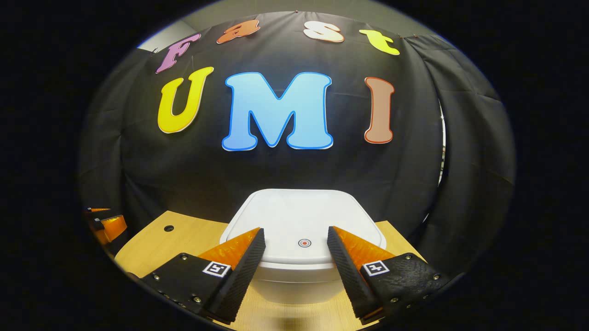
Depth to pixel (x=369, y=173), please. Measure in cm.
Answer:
51.2
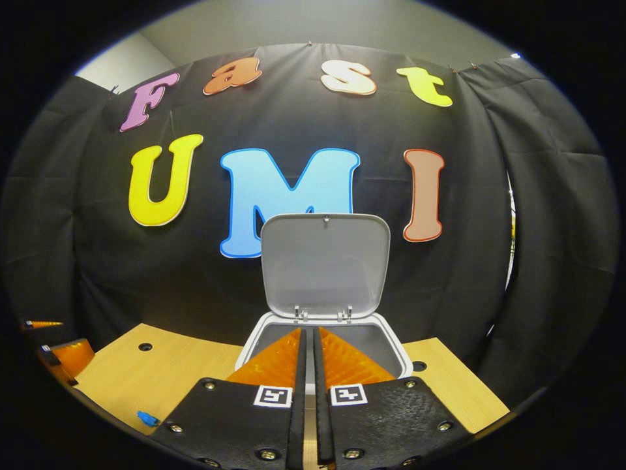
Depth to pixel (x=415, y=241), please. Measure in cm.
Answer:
53.6
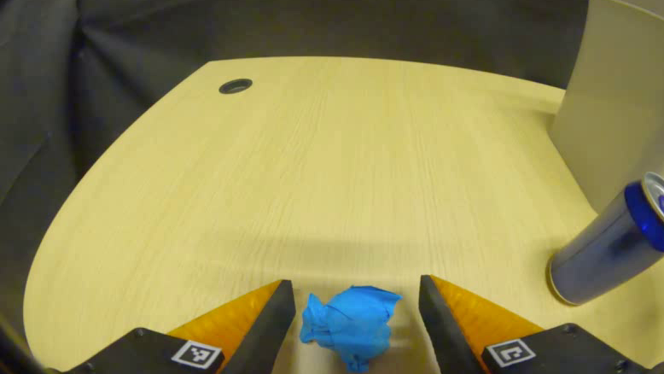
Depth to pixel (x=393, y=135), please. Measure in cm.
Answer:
29.2
